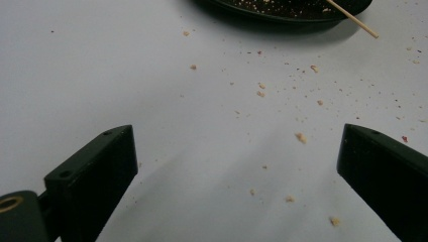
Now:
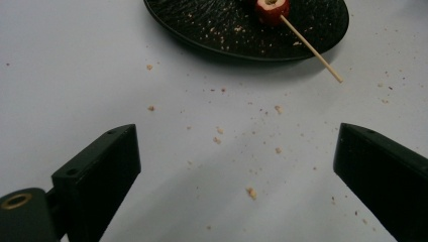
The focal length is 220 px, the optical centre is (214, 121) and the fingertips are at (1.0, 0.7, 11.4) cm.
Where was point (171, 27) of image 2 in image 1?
out of view
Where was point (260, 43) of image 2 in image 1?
[291, 11]
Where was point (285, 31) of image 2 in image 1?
[311, 1]
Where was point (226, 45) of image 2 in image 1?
[261, 10]
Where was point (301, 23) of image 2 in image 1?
out of view
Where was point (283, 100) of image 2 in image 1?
[317, 61]
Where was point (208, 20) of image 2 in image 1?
out of view
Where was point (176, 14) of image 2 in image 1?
out of view
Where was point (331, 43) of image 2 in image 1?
[360, 8]
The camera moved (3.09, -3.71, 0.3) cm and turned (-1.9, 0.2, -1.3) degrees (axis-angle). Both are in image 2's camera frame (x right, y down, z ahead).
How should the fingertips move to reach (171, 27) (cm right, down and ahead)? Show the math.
Same point in image 1: out of view, so can't triangulate
Estimated depth ≈ 17.8 cm
Right of the camera = (x - centre x) × depth / focal length = (171 - 214) × 17.8 / 220 = -3.5 cm
Down from the camera = (y - centre y) × depth / focal length = (27 - 121) × 17.8 / 220 = -7.6 cm
Offset = (right, down, depth) - fingertips = (-3.5, -7.6, 17.8) - (1.0, 0.7, 11.4) = (-4.5, -8.3, 6.4) cm
If I closed now, would that point be between the fingertips? no
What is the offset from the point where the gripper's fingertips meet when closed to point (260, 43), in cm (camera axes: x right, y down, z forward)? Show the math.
Same point in image 1: (291, 11)
Lens distortion: small
Without the rotation = (291, 11) rotated by (1.9, -0.2, 1.3) degrees = (294, 4)
Parallax in y = 4 - 43 = -39 px
Pixels from centre = 4 - 121 = -117 px
Depth = (focal length × move down - pixels from centre × move ahead) / parallax = (220 × (-3.71) - (-117) × 0.3) / (-39) = (-816.2 - (-35.1)) / (-39) = -781.1 / (-39) = 20.0 cm
Right of the camera = (x - centre x) × depth / focal length = (260 - 214) × 20.0 / 220 = 4.2 cm
Down from the camera = (y - centre y) × depth / focal length = (43 - 121) × 20.0 / 220 = -7.1 cm
Offset = (right, down, depth) - fingertips = (4.2, -7.1, 20.0) - (1.0, 0.7, 11.4) = (3.2, -7.8, 8.6) cm
If I closed now, would that point be between the fingertips? no
